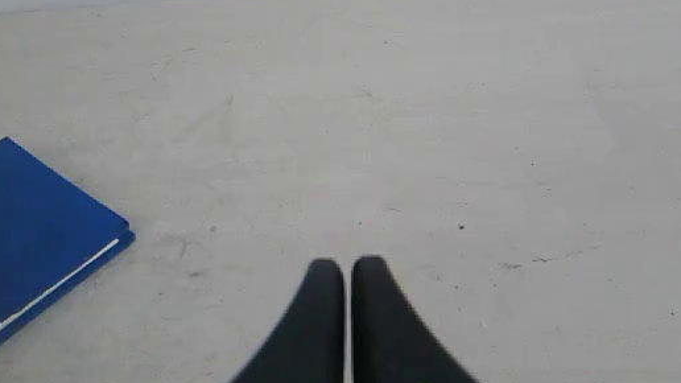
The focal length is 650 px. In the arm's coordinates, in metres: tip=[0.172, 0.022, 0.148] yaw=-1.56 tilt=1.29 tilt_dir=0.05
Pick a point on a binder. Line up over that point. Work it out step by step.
Binder: pixel (15, 229)
Going straight down, the gripper lands: below the image
Error right in the image ≈ -0.224 m
Error up in the image ≈ 0.208 m
Image right, in the arm's axes = (cos(yaw), sin(yaw)) = (cos(-1.56), sin(-1.56)) = (0.011, -1.000)
Image up, in the arm's axes = (-sin(yaw), cos(yaw)) = (1.000, 0.011)
Move = error right × image right + error up × image up = -0.224 × (0.011, -1.000) + 0.208 × (1.000, 0.011) = (0.206, 0.226) m
New position = tip + move = (0.172, 0.022) + (0.206, 0.226) = (0.378, 0.248) m
Length of the move = √(0.206² + 0.226²) = 0.306 m
Already lined up (within 0.02 m)? 0.306 ≥ 0.02, so no
